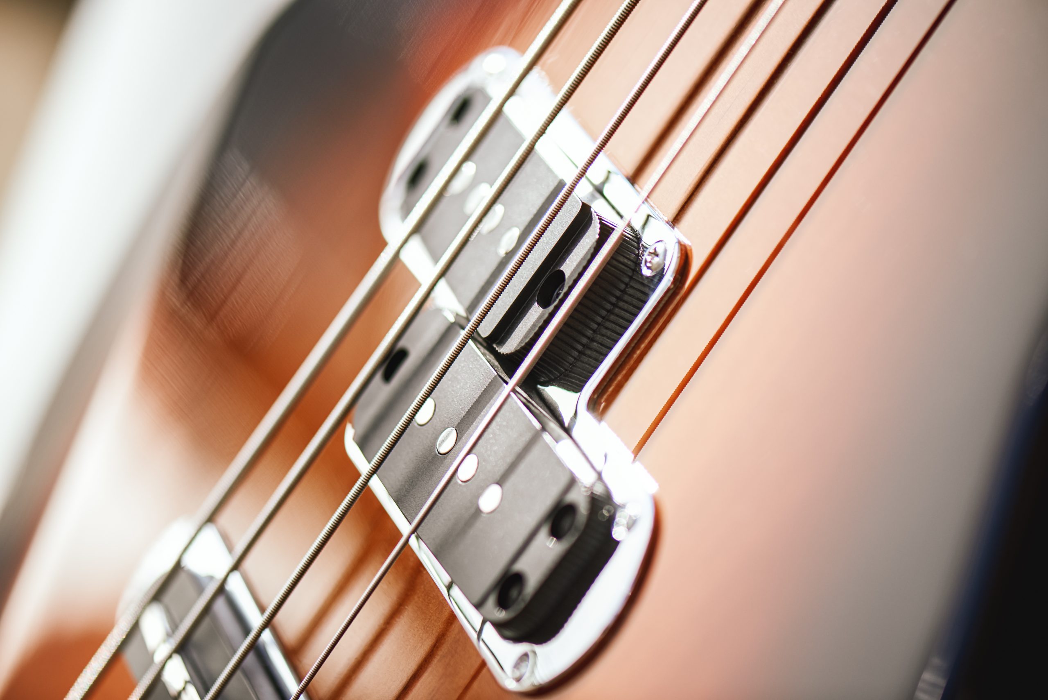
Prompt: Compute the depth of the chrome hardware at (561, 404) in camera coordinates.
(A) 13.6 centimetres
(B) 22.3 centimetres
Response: (B) 22.3 centimetres

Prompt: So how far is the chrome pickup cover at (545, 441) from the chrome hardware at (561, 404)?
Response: 1.1 centimetres

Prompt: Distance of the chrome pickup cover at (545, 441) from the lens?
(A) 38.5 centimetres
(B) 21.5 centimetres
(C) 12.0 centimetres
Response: (B) 21.5 centimetres

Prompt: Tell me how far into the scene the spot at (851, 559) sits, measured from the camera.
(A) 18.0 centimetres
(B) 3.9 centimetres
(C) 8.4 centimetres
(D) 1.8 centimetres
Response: (A) 18.0 centimetres

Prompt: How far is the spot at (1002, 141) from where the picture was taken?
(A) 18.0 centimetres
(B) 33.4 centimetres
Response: (A) 18.0 centimetres

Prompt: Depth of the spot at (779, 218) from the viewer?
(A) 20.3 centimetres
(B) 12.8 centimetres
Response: (A) 20.3 centimetres

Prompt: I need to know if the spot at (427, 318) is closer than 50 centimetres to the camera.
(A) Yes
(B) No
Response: (A) Yes

